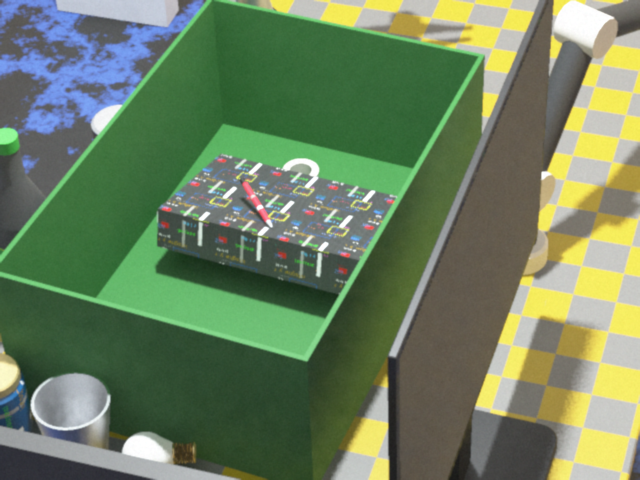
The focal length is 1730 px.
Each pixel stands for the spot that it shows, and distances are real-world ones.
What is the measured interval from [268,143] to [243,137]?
0.040 m

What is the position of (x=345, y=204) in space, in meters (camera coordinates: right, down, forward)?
(0.034, -0.047, 2.281)

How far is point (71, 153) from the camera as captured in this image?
3.513m

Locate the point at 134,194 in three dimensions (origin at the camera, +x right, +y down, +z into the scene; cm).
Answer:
(-24.7, -6.1, 229.8)

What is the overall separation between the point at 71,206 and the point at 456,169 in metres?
0.509

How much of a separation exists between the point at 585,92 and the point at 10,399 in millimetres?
1015

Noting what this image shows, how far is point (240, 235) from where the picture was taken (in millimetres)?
2203

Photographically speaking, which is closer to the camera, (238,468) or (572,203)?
(238,468)

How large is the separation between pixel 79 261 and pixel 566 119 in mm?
641

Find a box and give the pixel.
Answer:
(297, 213)

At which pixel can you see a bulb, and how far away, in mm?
(159, 449), 2005 mm

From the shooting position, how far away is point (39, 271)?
2.093 meters

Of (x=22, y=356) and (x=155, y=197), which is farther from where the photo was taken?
(x=155, y=197)

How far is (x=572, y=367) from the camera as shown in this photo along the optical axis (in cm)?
214.5

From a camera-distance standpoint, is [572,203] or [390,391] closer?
[390,391]

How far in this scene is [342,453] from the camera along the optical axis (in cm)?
205.2

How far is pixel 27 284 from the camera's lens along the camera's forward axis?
6.457ft

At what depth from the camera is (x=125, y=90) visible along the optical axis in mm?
3667

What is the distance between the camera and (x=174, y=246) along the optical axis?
2.251 metres
